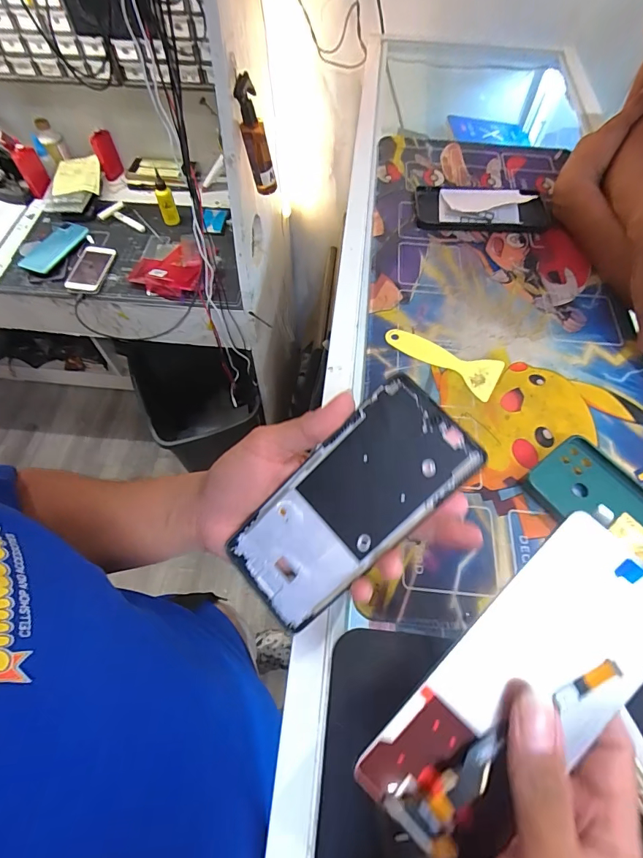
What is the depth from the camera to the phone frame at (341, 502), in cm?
25.8
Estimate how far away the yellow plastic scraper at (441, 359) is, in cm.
44.5
